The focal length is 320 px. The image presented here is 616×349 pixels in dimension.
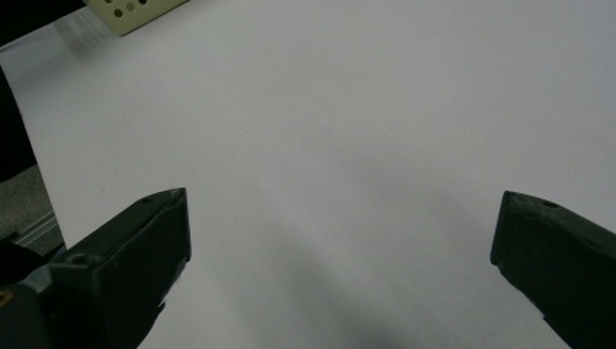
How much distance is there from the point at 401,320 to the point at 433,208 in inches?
2.20

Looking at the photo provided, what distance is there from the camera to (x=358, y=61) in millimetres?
235

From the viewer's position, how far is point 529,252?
0.256 ft

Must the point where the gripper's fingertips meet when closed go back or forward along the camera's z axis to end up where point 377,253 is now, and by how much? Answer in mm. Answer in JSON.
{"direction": "forward", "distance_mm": 38}

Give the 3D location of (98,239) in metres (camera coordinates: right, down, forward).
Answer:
(-0.042, 0.013, 0.063)

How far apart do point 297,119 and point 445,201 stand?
107 millimetres

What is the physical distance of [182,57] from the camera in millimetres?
295

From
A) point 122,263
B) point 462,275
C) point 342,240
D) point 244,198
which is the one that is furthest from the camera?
point 244,198

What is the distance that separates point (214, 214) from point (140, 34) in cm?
27.2

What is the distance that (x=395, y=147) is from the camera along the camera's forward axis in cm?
18.3

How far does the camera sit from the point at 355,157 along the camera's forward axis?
0.608 ft

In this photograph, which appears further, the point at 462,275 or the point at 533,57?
the point at 533,57

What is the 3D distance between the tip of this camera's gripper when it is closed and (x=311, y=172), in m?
0.075

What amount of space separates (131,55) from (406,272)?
1.084 feet

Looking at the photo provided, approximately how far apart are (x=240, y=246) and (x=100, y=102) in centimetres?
21.5

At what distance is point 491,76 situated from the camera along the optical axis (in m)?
0.197

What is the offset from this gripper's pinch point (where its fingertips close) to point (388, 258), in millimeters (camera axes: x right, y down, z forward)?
(29, 31, 36)

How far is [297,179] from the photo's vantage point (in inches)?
7.32

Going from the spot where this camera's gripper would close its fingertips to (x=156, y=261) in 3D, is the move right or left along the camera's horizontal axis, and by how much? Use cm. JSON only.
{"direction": "left", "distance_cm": 4.3}

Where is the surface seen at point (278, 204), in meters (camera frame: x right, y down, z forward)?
(-0.016, 0.016, 0.179)

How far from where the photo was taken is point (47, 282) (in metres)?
0.054

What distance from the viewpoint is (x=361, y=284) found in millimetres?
144

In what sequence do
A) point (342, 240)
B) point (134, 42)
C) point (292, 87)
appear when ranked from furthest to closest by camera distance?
point (134, 42)
point (292, 87)
point (342, 240)

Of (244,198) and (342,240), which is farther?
(244,198)

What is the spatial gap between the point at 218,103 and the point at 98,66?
17.8 centimetres

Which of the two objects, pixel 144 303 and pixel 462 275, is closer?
pixel 144 303

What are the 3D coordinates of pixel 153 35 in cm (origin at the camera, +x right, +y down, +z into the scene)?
(-16.4, -14.9, 33.5)
